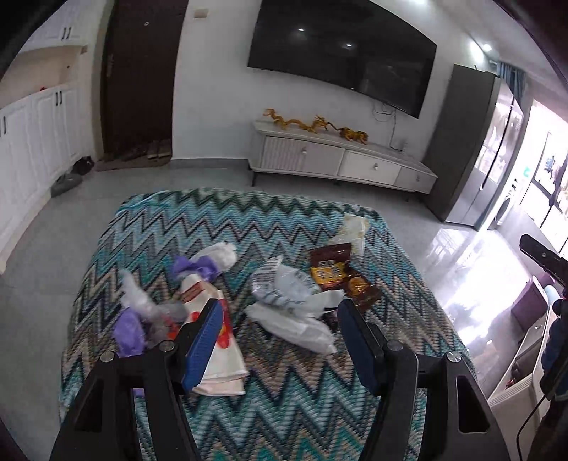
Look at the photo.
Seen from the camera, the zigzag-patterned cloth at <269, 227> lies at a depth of 15.5 in.
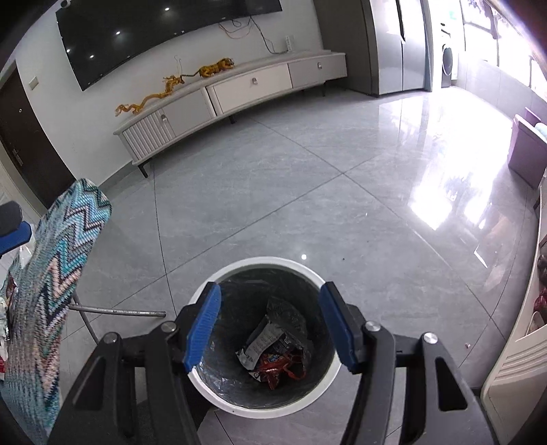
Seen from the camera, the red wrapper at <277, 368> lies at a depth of 14.2 in.
